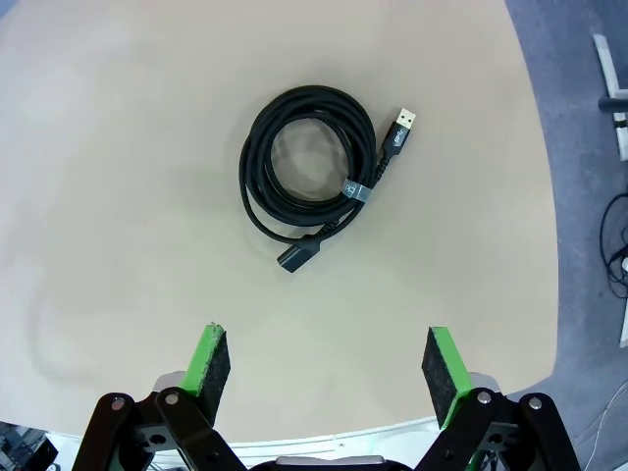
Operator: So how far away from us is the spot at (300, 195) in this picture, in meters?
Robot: 0.275
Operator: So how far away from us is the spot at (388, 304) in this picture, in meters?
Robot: 0.295
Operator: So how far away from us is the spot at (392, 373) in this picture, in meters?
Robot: 0.316
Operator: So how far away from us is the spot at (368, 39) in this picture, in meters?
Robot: 0.234
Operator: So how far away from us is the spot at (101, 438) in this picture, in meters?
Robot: 0.072
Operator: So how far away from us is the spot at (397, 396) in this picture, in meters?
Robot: 0.324
